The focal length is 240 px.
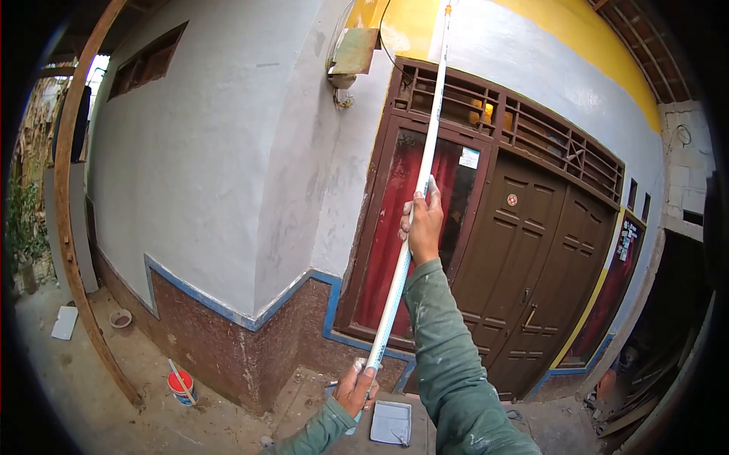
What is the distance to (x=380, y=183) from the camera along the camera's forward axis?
1.251m

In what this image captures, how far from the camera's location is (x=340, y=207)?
1315mm

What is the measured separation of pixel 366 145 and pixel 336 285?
33.20 inches

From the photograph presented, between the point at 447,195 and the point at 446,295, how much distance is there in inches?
41.19

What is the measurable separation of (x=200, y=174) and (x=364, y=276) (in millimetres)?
1033

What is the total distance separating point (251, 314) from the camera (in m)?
0.816

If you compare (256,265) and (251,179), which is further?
(256,265)

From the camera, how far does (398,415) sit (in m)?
1.265

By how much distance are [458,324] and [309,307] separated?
1.274m

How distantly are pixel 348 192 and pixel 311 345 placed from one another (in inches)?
43.61

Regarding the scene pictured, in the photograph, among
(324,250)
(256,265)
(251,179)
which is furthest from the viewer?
(324,250)

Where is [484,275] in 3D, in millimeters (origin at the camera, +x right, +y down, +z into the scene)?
(736, 277, 1275)

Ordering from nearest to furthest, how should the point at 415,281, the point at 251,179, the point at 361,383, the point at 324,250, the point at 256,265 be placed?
the point at 361,383
the point at 415,281
the point at 251,179
the point at 256,265
the point at 324,250

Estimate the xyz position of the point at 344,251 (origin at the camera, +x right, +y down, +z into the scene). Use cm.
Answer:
(-11.3, 12.8, 136.3)

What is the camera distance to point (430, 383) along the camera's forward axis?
0.327 meters

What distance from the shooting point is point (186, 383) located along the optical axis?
2.775 feet

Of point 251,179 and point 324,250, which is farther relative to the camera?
point 324,250

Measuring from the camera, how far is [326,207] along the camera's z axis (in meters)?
1.321

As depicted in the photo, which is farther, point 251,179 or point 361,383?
point 251,179

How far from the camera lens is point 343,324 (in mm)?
1440

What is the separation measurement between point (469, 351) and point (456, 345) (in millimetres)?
27

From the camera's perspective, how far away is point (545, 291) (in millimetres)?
1207

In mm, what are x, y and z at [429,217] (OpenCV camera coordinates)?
(112, -22, 389)
